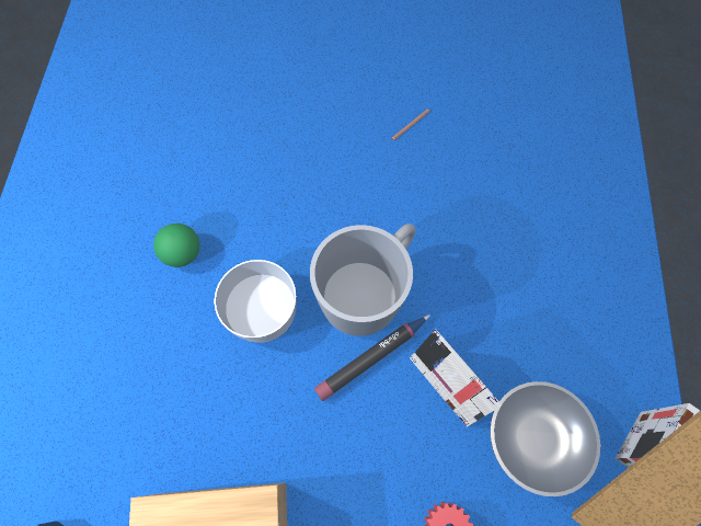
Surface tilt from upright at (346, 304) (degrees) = 90
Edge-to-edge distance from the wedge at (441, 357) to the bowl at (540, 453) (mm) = 4
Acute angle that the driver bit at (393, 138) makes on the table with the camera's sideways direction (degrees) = 43
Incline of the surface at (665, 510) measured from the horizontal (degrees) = 50
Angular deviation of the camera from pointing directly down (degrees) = 21
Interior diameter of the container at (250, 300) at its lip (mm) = 71
